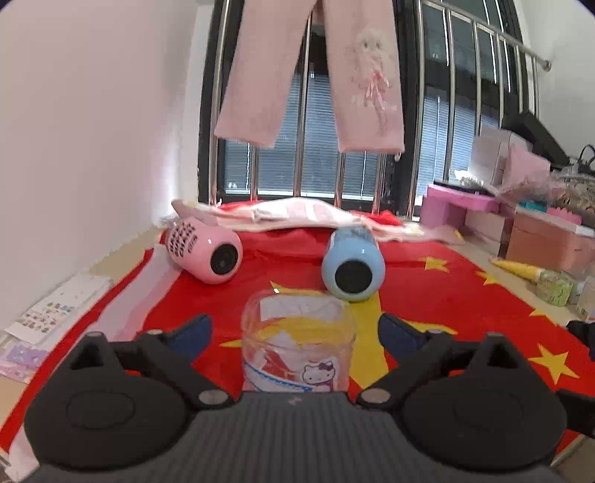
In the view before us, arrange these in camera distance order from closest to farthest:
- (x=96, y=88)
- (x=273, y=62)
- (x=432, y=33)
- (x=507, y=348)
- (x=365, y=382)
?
(x=507, y=348), (x=365, y=382), (x=96, y=88), (x=273, y=62), (x=432, y=33)

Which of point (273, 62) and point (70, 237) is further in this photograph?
point (273, 62)

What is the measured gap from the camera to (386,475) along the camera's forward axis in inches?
1.37

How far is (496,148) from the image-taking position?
68.2 centimetres

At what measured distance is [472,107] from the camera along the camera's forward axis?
81.9 centimetres

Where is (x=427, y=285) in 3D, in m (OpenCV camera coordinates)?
(0.209, 0.059, 0.410)

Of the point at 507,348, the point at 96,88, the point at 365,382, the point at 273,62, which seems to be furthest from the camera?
the point at 273,62

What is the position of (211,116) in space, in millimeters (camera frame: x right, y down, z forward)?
(-264, -406, 751)

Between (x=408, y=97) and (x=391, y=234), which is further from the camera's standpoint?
(x=408, y=97)

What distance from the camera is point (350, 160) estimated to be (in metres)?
0.88

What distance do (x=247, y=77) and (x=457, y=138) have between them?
759 mm

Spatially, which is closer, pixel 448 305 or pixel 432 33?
pixel 448 305

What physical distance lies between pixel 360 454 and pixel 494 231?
79.2cm

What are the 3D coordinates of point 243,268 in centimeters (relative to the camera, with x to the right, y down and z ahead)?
(-8.5, 3.1, 42.9)

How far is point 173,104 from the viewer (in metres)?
0.72

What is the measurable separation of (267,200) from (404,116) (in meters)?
0.57

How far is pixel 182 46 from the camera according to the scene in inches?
26.43

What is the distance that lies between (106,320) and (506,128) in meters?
1.26

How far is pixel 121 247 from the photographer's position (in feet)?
1.66

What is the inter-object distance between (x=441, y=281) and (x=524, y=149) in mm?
683

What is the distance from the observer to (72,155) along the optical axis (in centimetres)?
31.4

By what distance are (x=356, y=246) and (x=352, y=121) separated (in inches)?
20.18

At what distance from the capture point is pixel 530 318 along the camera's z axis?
290mm
